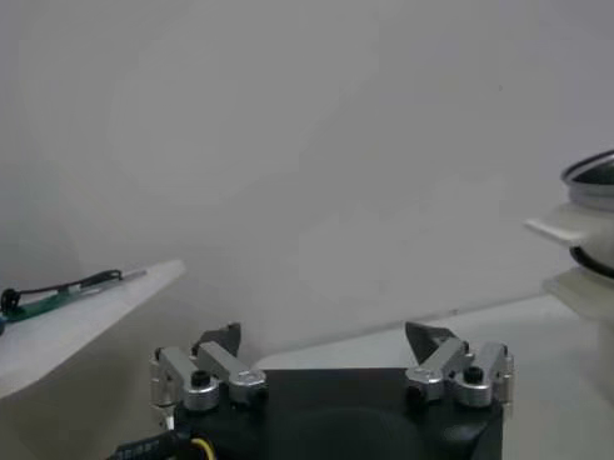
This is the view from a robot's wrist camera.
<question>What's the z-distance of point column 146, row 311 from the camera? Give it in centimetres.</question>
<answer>71.3 centimetres</answer>
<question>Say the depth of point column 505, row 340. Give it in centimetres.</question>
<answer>54.1 centimetres</answer>
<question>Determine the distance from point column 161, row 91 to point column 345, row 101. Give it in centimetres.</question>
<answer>28.7 centimetres</answer>
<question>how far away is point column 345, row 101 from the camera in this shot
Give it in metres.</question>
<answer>0.624 metres</answer>
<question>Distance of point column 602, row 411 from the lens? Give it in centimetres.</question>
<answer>37.5 centimetres</answer>
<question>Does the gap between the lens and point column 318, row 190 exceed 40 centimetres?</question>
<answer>yes</answer>
